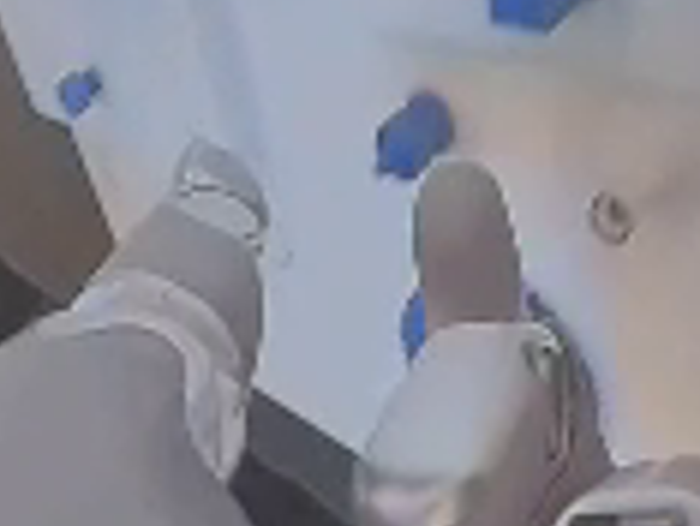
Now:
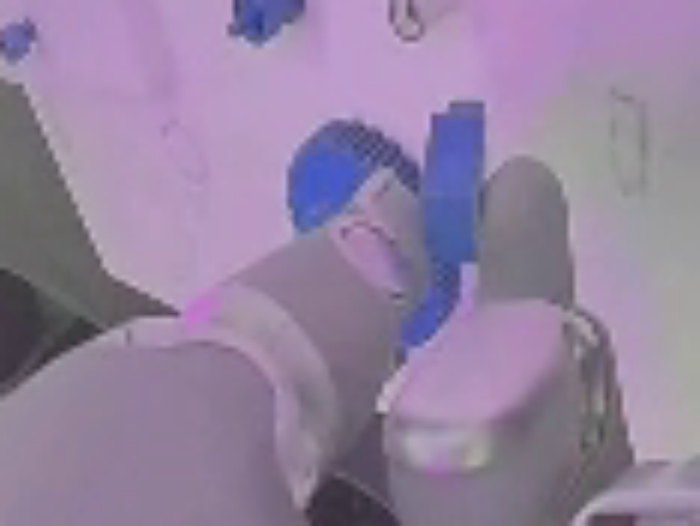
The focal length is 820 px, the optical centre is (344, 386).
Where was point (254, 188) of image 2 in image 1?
[350, 293]
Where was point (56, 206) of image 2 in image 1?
[93, 241]
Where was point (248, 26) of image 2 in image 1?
[395, 166]
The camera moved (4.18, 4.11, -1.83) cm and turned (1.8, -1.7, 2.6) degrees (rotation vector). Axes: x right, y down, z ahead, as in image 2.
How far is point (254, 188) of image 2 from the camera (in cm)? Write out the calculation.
Same point in image 1: (350, 293)
Lens distortion: too large to triangulate
Estimated depth ≈ 29.2 cm
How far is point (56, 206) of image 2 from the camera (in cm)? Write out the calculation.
Same point in image 1: (93, 241)
Lens distortion: too large to triangulate
Estimated depth ≈ 46.4 cm
